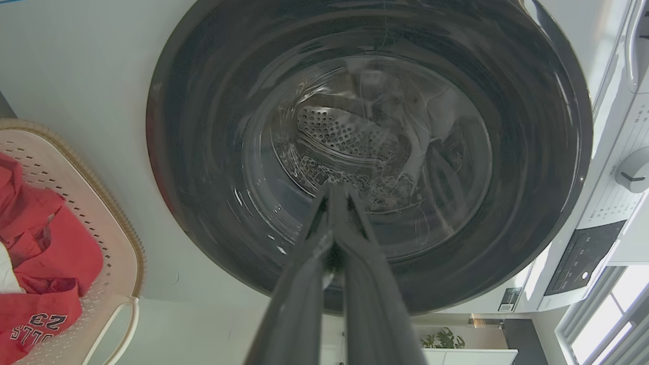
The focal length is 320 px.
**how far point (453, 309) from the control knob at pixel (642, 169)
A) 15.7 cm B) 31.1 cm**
B

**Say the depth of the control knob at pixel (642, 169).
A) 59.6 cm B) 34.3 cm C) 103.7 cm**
B

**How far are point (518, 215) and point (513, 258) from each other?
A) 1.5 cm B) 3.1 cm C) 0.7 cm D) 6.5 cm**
D

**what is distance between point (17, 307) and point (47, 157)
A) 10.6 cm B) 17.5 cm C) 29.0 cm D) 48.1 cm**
B

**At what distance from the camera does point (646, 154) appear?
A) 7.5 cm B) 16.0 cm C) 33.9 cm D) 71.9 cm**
C

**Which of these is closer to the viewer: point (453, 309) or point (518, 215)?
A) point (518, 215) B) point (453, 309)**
A

